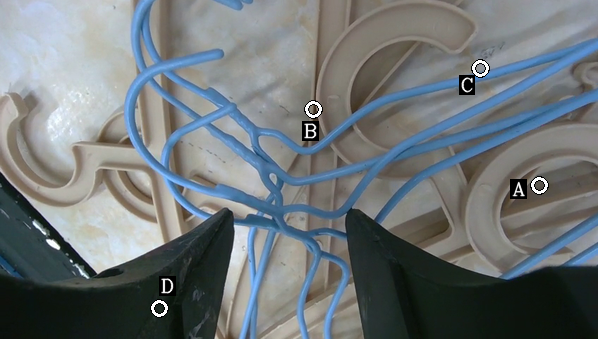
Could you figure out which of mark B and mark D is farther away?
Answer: Of mark B and mark D, the one with the larger depth is mark B.
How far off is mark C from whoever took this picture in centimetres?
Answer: By my estimate, mark C is 14.1 centimetres from the camera.
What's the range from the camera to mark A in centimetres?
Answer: Mark A has a depth from the camera of 15.6 centimetres.
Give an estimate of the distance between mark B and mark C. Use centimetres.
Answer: Mark B and mark C are 8.1 centimetres apart.
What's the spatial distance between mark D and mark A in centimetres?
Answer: The distance of mark D from mark A is about 18.1 centimetres.
